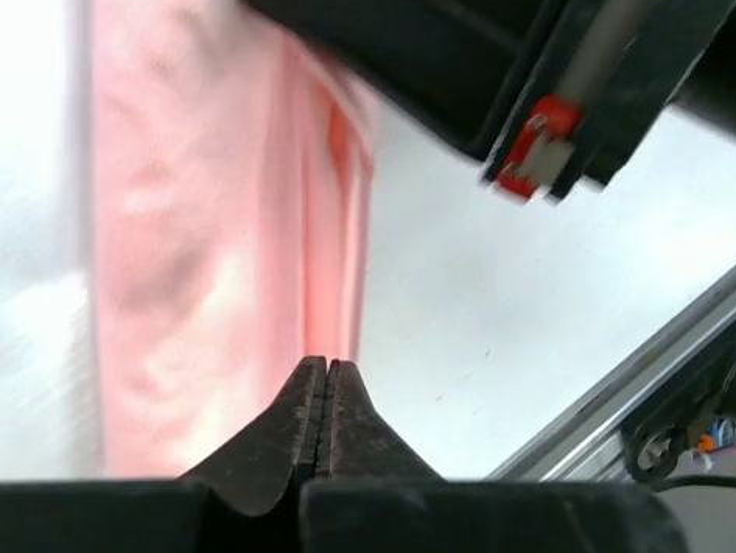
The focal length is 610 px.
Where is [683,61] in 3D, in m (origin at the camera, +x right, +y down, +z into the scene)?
(0.049, -0.034, 0.097)

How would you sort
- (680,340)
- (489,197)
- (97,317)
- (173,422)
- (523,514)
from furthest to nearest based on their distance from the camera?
(680,340) → (489,197) → (173,422) → (97,317) → (523,514)

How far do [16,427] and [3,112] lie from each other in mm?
93

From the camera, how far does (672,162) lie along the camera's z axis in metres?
0.295

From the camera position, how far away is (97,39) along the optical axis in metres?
0.149

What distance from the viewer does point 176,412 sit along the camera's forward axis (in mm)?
198

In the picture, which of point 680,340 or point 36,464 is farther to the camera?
point 680,340

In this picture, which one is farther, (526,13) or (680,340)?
(680,340)

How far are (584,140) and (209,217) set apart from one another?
112 millimetres

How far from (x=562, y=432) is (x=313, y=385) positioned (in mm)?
264

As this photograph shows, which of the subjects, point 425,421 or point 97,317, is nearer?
point 97,317

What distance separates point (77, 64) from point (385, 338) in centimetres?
14.4

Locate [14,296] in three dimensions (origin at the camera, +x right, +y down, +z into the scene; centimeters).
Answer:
(-9.7, 0.6, 16.4)

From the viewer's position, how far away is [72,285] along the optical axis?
0.171 m

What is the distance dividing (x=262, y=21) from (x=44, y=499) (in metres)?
0.159

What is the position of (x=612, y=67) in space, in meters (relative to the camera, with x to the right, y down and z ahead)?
(0.041, -0.035, 0.104)

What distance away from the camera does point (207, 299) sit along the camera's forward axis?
19.2 centimetres

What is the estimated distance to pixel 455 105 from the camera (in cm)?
13.3

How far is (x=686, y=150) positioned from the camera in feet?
0.973

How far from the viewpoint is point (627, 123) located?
0.105m

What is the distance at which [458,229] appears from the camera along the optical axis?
0.789 feet

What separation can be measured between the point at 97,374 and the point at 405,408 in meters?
0.132

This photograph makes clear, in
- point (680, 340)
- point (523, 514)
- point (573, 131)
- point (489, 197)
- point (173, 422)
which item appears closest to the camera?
point (523, 514)
